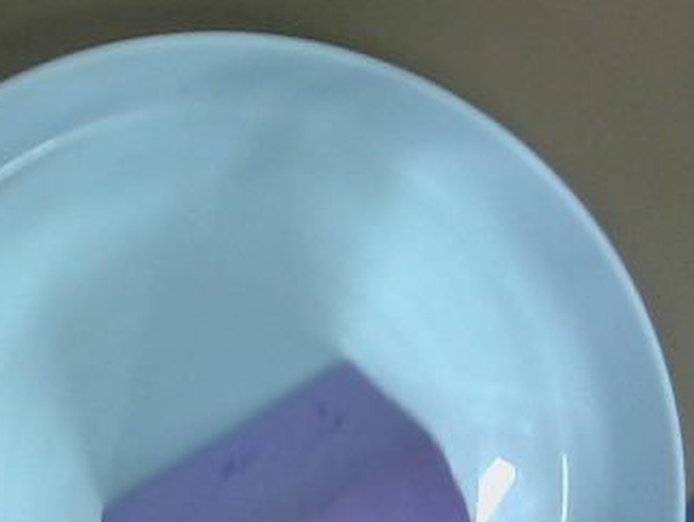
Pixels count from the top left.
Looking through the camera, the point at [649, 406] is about 22.9 cm away.
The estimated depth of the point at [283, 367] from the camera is 21.6 cm.
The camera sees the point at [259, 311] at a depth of 21.4 cm.
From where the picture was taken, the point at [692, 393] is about 23.7 cm away.
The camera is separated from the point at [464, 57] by 21.9 cm.
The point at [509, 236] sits 22.0 cm from the camera.
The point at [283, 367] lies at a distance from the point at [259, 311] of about 1.3 cm.
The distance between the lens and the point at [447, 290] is 22.1 cm.
